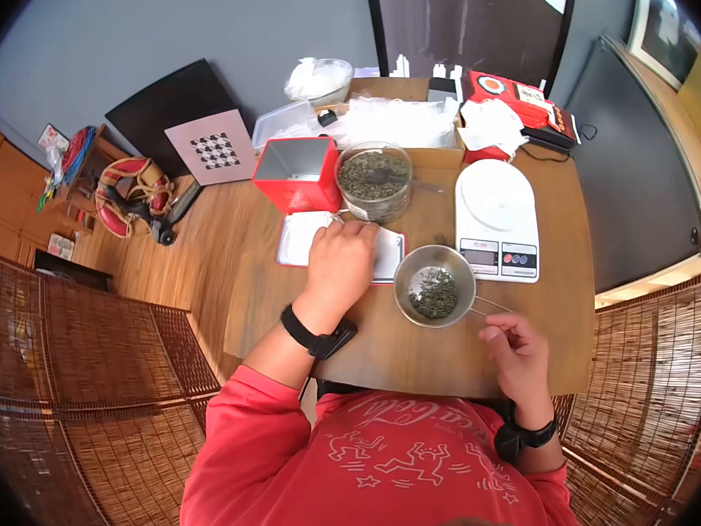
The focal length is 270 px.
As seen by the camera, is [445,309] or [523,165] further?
[523,165]

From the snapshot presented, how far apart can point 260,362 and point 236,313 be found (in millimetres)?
179

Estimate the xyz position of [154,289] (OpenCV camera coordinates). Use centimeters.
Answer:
(-124.0, 17.4, 137.3)

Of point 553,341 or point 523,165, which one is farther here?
point 523,165

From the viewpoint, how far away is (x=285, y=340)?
32.1cm

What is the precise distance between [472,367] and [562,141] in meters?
0.51

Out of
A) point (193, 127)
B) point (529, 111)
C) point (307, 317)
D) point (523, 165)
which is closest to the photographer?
point (307, 317)

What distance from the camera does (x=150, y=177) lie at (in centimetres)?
142.1

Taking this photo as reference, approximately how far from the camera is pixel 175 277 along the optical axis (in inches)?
53.77

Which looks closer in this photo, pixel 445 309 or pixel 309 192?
pixel 445 309

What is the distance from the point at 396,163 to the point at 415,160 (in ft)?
0.15

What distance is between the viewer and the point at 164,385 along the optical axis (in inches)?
30.99

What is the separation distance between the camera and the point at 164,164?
144.6 centimetres

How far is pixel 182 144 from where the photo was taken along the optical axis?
3.780 feet

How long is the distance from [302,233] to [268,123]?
28.2 centimetres

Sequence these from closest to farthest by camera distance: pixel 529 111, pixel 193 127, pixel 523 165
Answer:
pixel 529 111, pixel 523 165, pixel 193 127

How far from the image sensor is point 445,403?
1.253 ft

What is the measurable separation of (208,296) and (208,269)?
16.0cm

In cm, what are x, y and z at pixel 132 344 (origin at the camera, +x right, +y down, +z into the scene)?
(-85.7, 32.5, 76.2)

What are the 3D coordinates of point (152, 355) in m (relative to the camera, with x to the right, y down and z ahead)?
(-0.809, 0.377, 0.830)

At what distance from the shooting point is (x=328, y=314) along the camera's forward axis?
331mm

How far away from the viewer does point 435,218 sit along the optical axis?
0.45m

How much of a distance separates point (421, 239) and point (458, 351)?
19.6 centimetres
